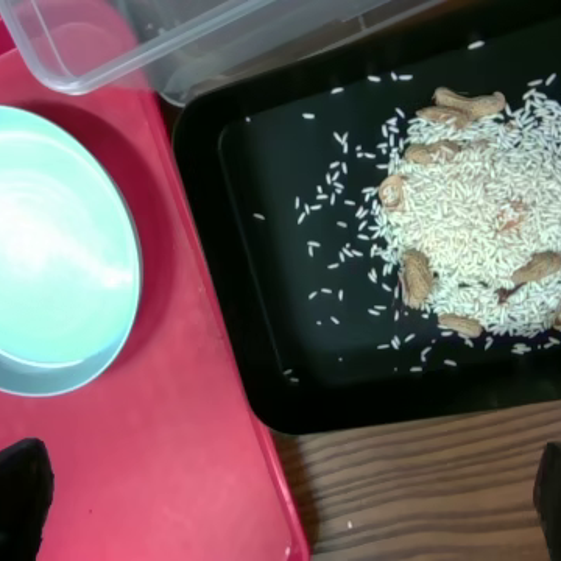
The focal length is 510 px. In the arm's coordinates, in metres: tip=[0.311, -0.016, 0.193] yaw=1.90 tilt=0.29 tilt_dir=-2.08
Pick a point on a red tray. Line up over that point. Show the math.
Red tray: at (170, 485)
Going straight down, the gripper lands at: (362, 267)
Error right in the image ≈ -0.128 m
Error up in the image ≈ -0.163 m
Image right, in the arm's axes = (cos(yaw), sin(yaw)) = (cos(1.90), sin(1.90)) = (-0.323, 0.946)
Image up, in the arm's axes = (-sin(yaw), cos(yaw)) = (-0.946, -0.323)
Move = error right × image right + error up × image up = -0.128 × (-0.323, 0.946) + (-0.163) × (-0.946, -0.323) = (0.196, -0.068) m
New position = tip + move = (0.311, -0.016) + (0.196, -0.068) = (0.507, -0.084) m
Length of the move = √(0.196² + (-0.068)²) = 0.207 m
Lined up to begin with (within 0.02 m)? 0.207 ≥ 0.02, so no
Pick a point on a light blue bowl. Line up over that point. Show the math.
Light blue bowl: at (11, 240)
Going straight down, the gripper lands at: (362, 267)
Error right in the image ≈ -0.230 m
Error up in the image ≈ 0.007 m
Image right, in the arm's axes = (cos(yaw), sin(yaw)) = (cos(1.90), sin(1.90)) = (-0.323, 0.946)
Image up, in the arm's axes = (-sin(yaw), cos(yaw)) = (-0.946, -0.323)
Move = error right × image right + error up × image up = -0.230 × (-0.323, 0.946) + 0.007 × (-0.946, -0.323) = (0.068, -0.220) m
New position = tip + move = (0.311, -0.016) + (0.068, -0.220) = (0.379, -0.236) m
Length of the move = √(0.068² + (-0.220)²) = 0.230 m
Lined up to begin with (within 0.02 m)? 0.230 ≥ 0.02, so no
